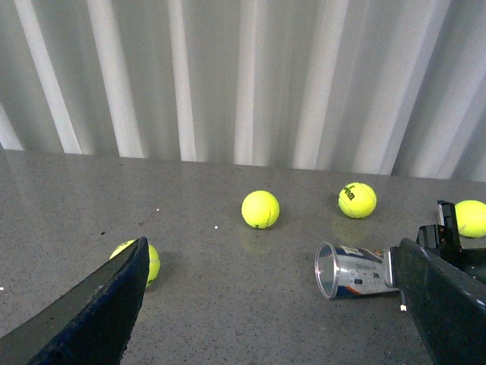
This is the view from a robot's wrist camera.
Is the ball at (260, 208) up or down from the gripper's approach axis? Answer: down
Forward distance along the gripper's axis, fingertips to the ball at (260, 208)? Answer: 35.7cm
